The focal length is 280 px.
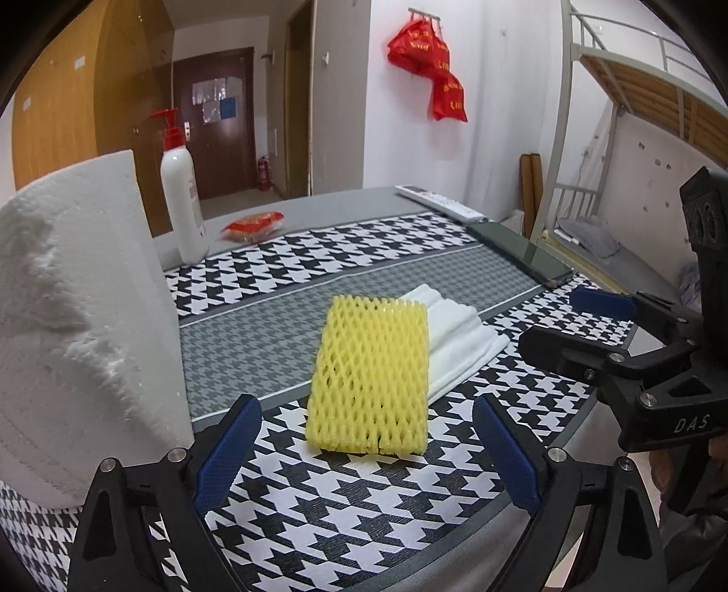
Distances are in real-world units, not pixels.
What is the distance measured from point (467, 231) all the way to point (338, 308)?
0.908ft

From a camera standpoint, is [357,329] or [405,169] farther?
[405,169]

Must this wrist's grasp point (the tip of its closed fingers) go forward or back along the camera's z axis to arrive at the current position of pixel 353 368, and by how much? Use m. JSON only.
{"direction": "forward", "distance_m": 0.034}

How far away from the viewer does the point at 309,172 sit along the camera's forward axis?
6.154ft

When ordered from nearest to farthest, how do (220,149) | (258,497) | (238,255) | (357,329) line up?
(258,497) < (357,329) < (238,255) < (220,149)

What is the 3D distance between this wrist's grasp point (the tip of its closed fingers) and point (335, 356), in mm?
47

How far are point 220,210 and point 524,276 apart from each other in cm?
319.1

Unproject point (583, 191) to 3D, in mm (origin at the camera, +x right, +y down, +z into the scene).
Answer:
(1320, -761, 1189)

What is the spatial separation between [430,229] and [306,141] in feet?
8.112

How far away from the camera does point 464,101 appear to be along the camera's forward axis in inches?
43.73

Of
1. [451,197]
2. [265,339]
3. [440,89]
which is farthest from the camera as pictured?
[451,197]

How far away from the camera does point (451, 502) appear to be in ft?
0.396

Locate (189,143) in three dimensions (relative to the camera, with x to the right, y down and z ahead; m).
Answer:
(-2.179, -2.133, 2.444)

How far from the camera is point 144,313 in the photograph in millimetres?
124

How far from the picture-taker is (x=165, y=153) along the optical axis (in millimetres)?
215

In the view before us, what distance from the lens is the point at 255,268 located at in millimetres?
289

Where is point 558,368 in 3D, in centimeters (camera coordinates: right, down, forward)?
(8.0, 2.2, 9.5)

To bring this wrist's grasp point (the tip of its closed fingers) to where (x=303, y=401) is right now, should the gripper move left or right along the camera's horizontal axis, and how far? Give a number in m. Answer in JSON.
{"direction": "left", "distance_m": 0.039}

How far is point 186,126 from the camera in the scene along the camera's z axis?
2.294m

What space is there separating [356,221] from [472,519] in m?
0.385

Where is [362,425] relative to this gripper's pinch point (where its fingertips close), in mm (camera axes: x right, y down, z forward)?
(-2, 22, 8)

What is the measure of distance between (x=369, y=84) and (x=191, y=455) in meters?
1.422

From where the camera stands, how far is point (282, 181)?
8.834ft

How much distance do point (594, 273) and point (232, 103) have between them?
12.812 feet

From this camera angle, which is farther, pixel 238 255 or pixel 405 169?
pixel 405 169

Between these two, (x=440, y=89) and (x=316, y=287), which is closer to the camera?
(x=316, y=287)

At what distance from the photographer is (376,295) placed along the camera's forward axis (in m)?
0.257
